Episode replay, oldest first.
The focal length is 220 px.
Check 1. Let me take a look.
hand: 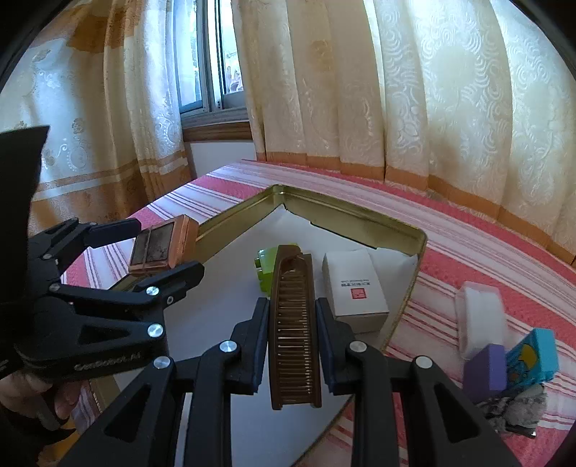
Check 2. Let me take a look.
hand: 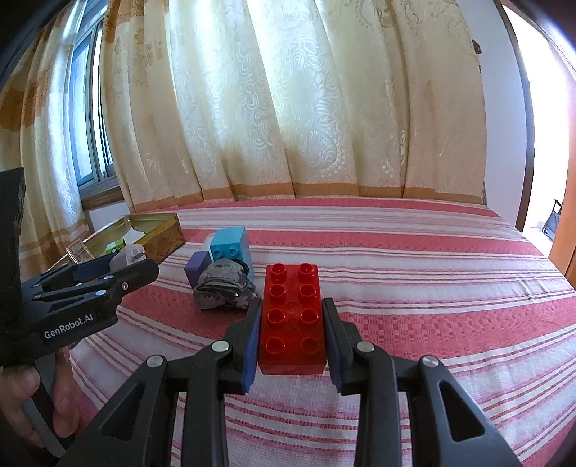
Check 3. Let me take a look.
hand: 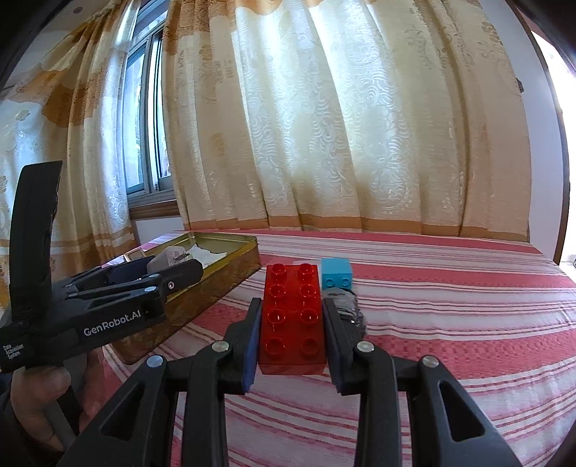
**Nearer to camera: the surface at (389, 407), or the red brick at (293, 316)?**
surface at (389, 407)

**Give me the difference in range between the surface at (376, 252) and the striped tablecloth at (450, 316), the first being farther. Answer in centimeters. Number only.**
20.1

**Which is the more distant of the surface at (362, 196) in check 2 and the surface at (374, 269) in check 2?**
surface at (362, 196) in check 2

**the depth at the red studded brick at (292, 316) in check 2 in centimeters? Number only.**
10.4

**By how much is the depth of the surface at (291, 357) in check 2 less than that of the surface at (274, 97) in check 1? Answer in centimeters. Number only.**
31.5

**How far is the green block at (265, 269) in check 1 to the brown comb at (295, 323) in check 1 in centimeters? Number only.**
8.4

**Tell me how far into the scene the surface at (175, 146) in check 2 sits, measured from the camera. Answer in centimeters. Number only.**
48.0

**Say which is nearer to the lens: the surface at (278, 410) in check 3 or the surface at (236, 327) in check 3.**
surface at (236, 327) in check 3

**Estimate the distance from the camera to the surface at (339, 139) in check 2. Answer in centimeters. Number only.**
42.3

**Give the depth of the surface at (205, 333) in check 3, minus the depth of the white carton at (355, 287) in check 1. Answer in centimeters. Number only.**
6.4

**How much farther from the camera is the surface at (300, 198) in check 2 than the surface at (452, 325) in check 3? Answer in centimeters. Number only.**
33.0

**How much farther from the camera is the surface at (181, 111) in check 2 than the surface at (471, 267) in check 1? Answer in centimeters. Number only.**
19.9

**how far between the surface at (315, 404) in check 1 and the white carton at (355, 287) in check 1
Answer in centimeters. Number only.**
10.1

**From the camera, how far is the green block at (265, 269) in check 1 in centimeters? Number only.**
18.4

